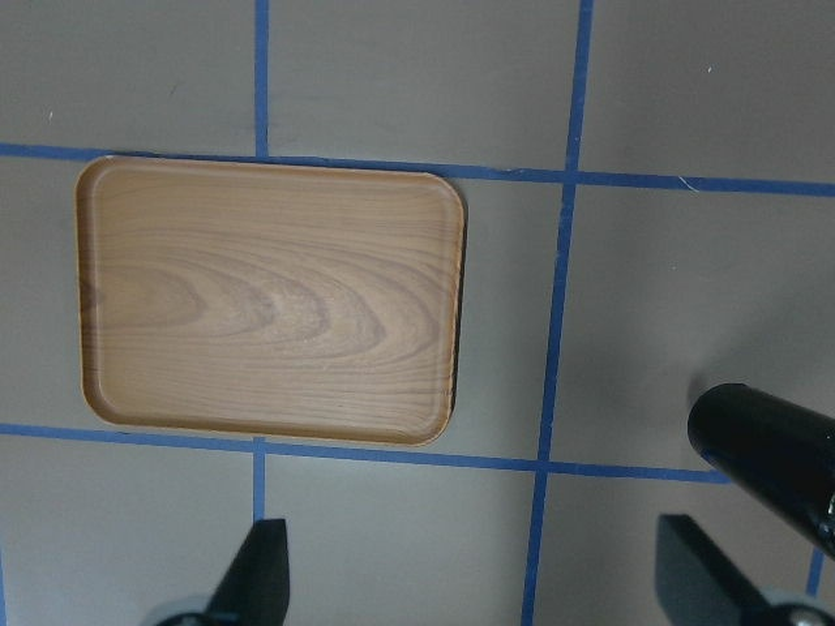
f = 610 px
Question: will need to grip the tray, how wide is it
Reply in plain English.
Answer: The breadth of the tray is about 22.0 cm.

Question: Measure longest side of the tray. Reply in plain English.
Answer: At its longest, the tray measures roughly 30.9 cm.

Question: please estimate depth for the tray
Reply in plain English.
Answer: The z-distance from the camera to the tray is 49.6 cm.

